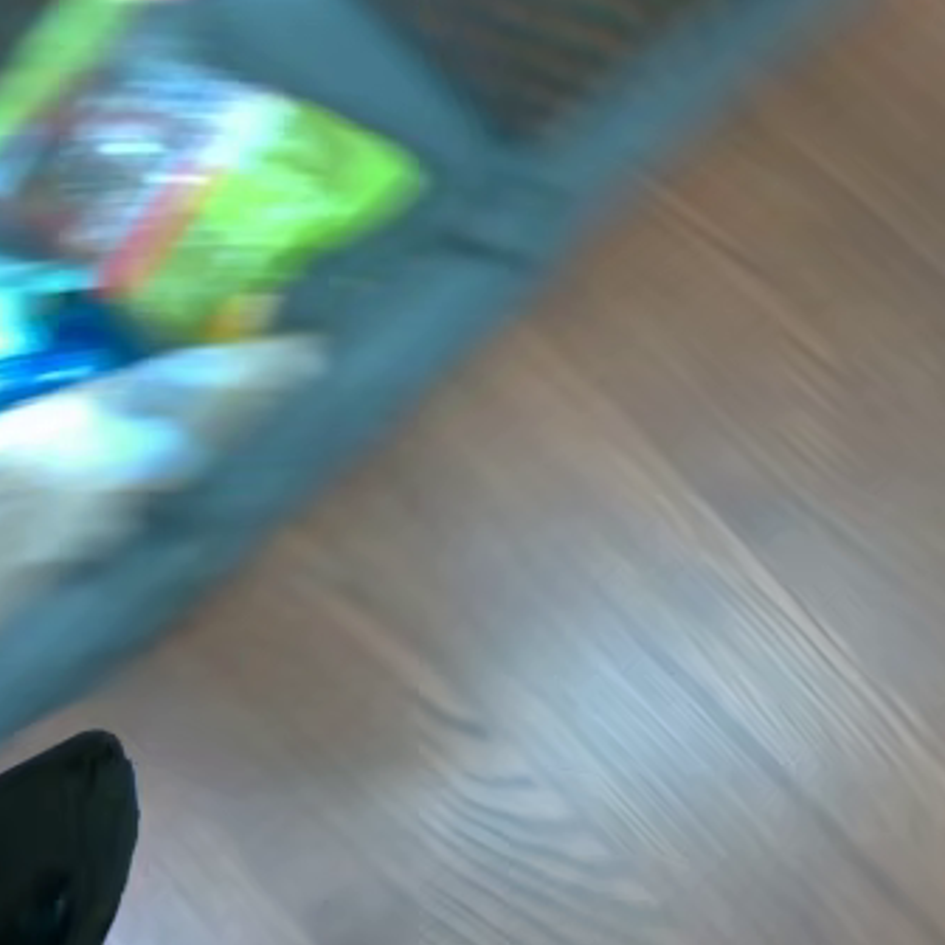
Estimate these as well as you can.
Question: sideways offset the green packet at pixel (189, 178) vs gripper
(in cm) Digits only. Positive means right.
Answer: -19.7

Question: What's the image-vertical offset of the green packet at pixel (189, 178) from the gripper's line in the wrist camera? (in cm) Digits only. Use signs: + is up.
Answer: 0.5

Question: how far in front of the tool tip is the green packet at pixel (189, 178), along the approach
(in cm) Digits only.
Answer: 37.5

